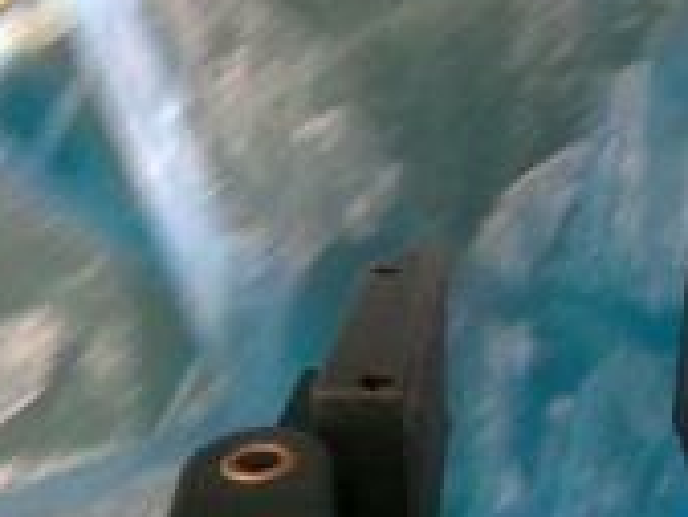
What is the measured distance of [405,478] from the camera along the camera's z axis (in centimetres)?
7.7

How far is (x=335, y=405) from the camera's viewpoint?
0.076m

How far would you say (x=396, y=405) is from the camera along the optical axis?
75mm

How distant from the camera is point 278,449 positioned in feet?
0.248

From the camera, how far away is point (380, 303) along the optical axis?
0.311 feet
